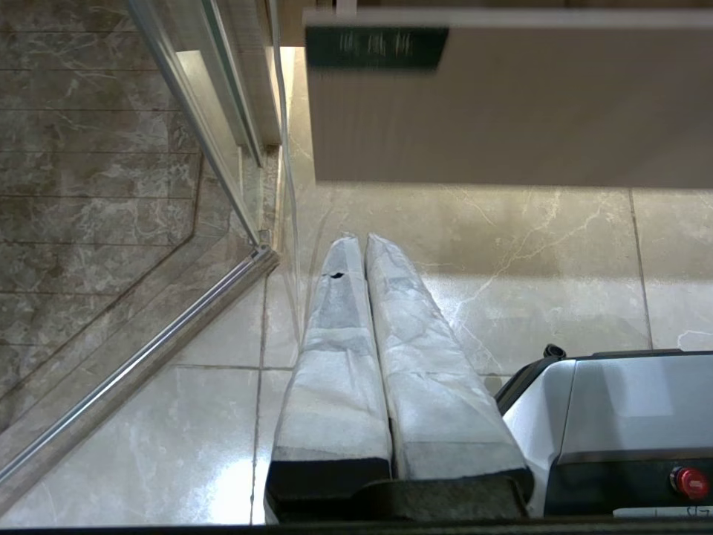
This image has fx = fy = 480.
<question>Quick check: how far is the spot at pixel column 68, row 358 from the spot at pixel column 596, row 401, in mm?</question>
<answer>approx 552 millimetres</answer>
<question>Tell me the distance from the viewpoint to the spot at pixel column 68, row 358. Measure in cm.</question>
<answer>About 54.5 centimetres from the camera.</answer>
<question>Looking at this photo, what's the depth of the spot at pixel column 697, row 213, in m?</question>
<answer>That's 0.653 metres.</answer>
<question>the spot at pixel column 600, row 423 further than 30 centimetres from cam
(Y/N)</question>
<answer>Y</answer>
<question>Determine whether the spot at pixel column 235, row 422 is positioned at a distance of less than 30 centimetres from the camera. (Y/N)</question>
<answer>N</answer>
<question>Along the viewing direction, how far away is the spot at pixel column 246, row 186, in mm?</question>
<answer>Around 595 millimetres.</answer>
